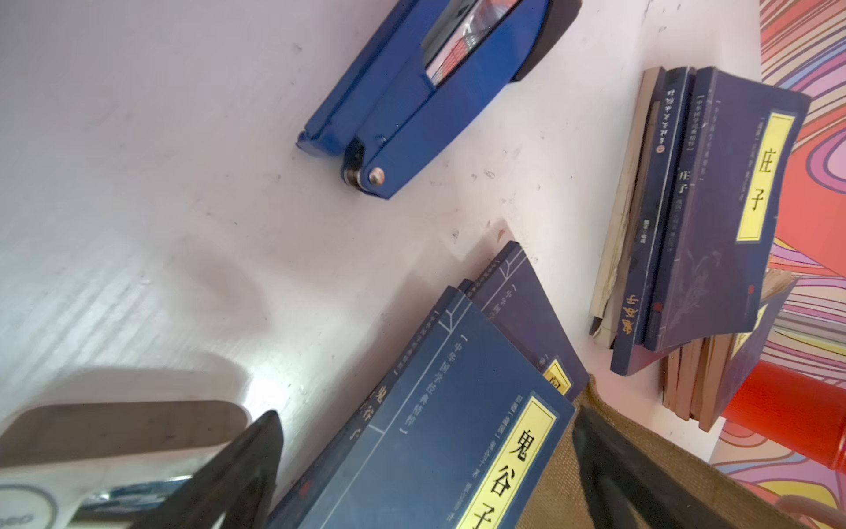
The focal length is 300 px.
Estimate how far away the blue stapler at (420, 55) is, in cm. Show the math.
Real span ≈ 4.8 cm
Endpoints: (384, 21), (480, 111)
Span in the image = √((480 − 384)² + (111 − 21)²) = 132 px
Depth = focal length × real span ÷ span in the image = 300 × 4.8 ÷ 132 = 10.9 cm
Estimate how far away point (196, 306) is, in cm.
10.7
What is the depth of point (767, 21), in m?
0.358
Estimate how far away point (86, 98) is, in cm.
8.4
